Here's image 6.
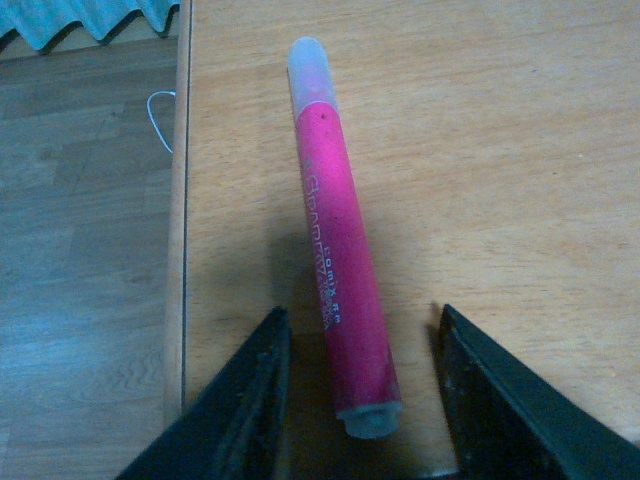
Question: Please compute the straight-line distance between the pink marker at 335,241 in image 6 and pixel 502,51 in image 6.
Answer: approximately 4.7 inches

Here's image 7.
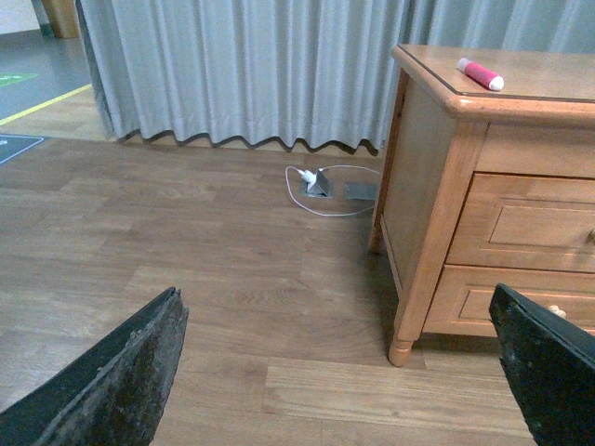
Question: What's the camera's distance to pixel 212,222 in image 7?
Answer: approximately 43.8 inches

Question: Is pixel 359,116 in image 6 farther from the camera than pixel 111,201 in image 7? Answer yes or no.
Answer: no

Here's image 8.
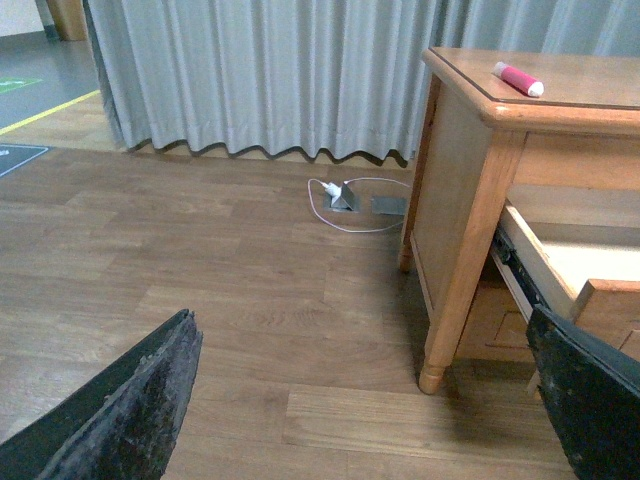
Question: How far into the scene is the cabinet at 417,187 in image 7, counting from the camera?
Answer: approximately 23.1 inches

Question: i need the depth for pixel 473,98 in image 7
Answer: approximately 16.0 inches

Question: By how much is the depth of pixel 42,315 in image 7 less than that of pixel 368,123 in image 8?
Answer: 29.1 inches

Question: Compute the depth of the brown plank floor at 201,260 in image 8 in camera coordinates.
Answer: approximately 40.6 inches

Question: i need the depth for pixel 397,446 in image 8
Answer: approximately 24.7 inches

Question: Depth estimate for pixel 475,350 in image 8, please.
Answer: approximately 24.8 inches

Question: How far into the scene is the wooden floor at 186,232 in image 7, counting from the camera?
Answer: approximately 42.0 inches

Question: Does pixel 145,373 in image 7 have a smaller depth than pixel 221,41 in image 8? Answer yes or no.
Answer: yes

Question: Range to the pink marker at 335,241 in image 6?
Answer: approximately 4.2 inches

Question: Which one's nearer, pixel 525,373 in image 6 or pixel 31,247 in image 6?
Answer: pixel 525,373 in image 6

